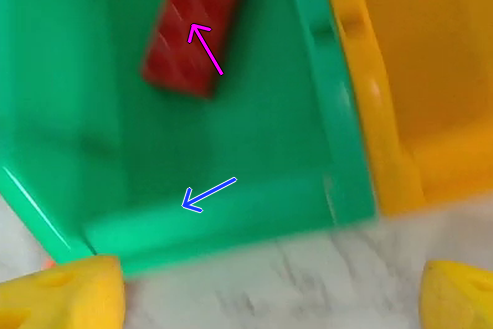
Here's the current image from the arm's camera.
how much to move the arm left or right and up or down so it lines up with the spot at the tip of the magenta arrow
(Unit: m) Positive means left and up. [+0.037, +0.009]
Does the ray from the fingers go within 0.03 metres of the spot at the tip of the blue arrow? nope
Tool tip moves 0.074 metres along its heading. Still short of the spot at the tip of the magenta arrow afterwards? yep
